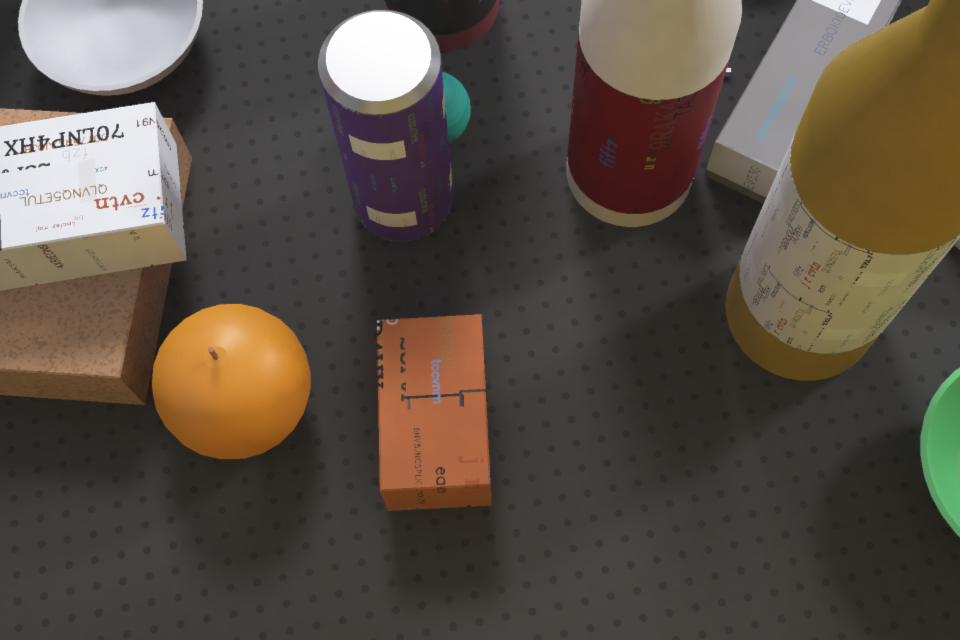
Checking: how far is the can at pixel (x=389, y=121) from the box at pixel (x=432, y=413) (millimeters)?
134 mm
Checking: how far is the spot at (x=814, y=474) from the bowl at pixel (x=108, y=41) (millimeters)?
447 mm
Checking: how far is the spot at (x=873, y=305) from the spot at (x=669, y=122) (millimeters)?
119 mm
